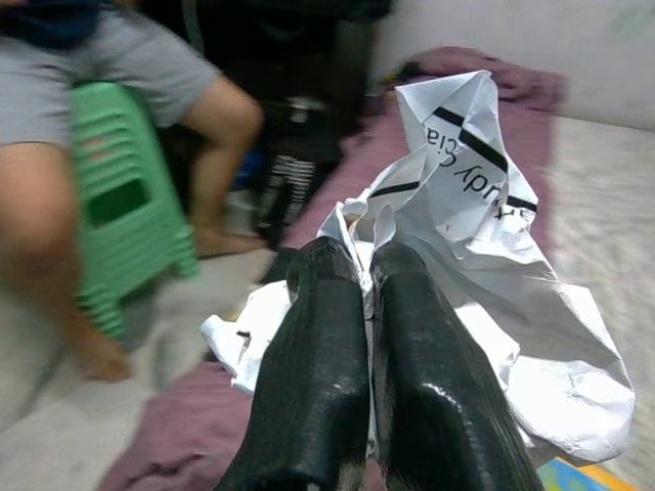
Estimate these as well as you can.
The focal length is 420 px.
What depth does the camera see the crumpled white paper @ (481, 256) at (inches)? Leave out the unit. 4.4
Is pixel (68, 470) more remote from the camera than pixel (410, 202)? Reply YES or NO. YES
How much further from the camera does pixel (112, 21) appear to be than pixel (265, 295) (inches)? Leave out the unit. 27.7
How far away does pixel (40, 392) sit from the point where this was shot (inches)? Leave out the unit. 35.4
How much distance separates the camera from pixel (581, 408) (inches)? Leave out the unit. 3.8
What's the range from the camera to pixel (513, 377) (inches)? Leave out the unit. 4.0
